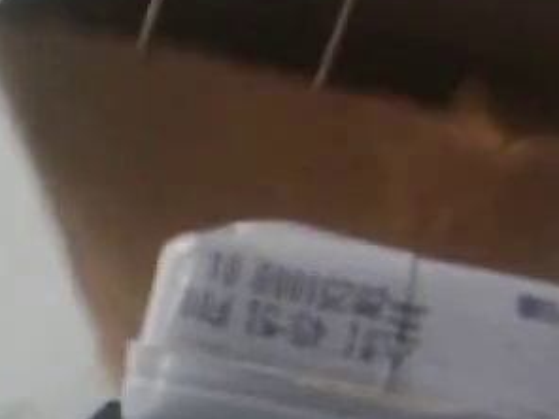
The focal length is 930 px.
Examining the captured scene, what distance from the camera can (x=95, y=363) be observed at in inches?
21.88

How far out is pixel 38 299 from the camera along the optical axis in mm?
576

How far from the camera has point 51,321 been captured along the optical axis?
0.569m

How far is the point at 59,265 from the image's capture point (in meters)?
0.590

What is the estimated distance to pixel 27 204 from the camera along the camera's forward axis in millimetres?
612

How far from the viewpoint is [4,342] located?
0.560 m

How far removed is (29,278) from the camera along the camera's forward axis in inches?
22.98
